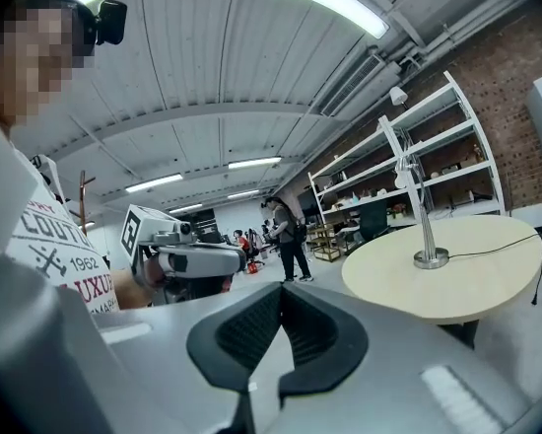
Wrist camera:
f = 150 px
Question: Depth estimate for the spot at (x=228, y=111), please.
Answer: I'd estimate 169.2 cm.

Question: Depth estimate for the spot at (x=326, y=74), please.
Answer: I'd estimate 146.1 cm.

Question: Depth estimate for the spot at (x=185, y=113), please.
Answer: I'd estimate 152.1 cm.

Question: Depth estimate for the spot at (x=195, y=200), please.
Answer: I'd estimate 455.0 cm.

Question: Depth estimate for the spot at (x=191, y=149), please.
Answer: I'd estimate 249.2 cm.

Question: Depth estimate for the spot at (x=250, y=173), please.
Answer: I'd estimate 437.8 cm.

